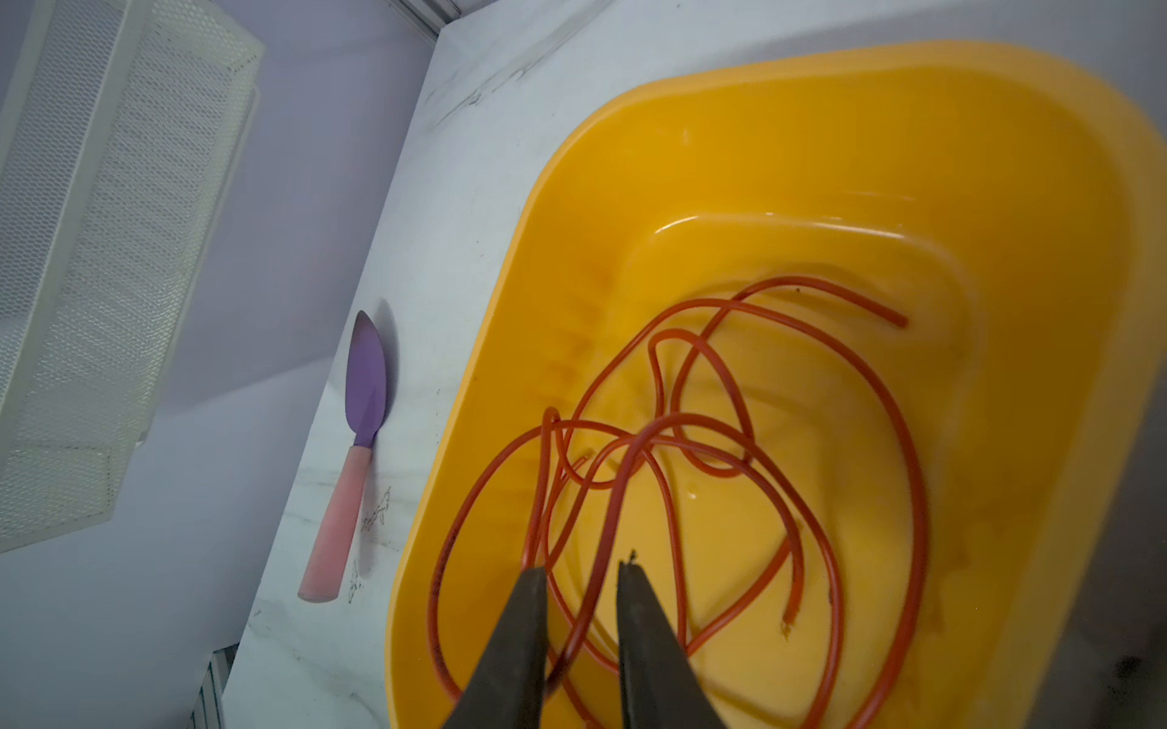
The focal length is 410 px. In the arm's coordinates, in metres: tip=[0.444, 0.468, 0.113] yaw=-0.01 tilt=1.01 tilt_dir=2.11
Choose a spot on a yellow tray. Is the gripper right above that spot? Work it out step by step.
Yellow tray: at (946, 175)
Where the gripper would land: (593, 581)
Gap right in the image ≈ 0.088 m
Gap up in the image ≈ 0.090 m
Image right, in the arm's axes = (cos(yaw), sin(yaw)) = (cos(-0.01), sin(-0.01)) = (1.000, -0.010)
Image up, in the arm's axes = (-sin(yaw), cos(yaw)) = (0.010, 1.000)
Move = gap right × image right + gap up × image up = 0.088 × (1.000, -0.010) + 0.090 × (0.010, 1.000) = (0.089, 0.089) m
Goal = tip + move = (0.444, 0.468) + (0.089, 0.089) = (0.533, 0.557) m
Distance to move = √(0.089² + 0.089²) = 0.126 m
Lined up (within 0.02 m)? 0.126 ≥ 0.02, so no
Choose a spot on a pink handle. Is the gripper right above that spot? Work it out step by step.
Pink handle: at (334, 537)
Where the gripper would land: (593, 581)
Gap right in the image ≈ -0.272 m
Gap up in the image ≈ -0.004 m
Image right, in the arm's axes = (cos(yaw), sin(yaw)) = (cos(-0.01), sin(-0.01)) = (1.000, -0.010)
Image up, in the arm's axes = (-sin(yaw), cos(yaw)) = (0.010, 1.000)
Move = gap right × image right + gap up × image up = -0.272 × (1.000, -0.010) + (-0.004) × (0.010, 1.000) = (-0.272, -0.001) m
Goal = tip + move = (0.444, 0.468) + (-0.272, -0.001) = (0.172, 0.467) m
Distance to move = √((-0.272)² + (-0.001)²) = 0.272 m
Lined up (within 0.02 m)? 0.272 ≥ 0.02, so no
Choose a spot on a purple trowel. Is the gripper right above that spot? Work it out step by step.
Purple trowel: at (366, 383)
Where the gripper would land: (593, 581)
Gap right in the image ≈ -0.284 m
Gap up in the image ≈ 0.109 m
Image right, in the arm's axes = (cos(yaw), sin(yaw)) = (cos(-0.01), sin(-0.01)) = (1.000, -0.010)
Image up, in the arm's axes = (-sin(yaw), cos(yaw)) = (0.010, 1.000)
Move = gap right × image right + gap up × image up = -0.284 × (1.000, -0.010) + 0.109 × (0.010, 1.000) = (-0.283, 0.112) m
Goal = tip + move = (0.444, 0.468) + (-0.283, 0.112) = (0.161, 0.580) m
Distance to move = √((-0.283)² + 0.112²) = 0.304 m
Lined up (within 0.02 m)? 0.304 ≥ 0.02, so no
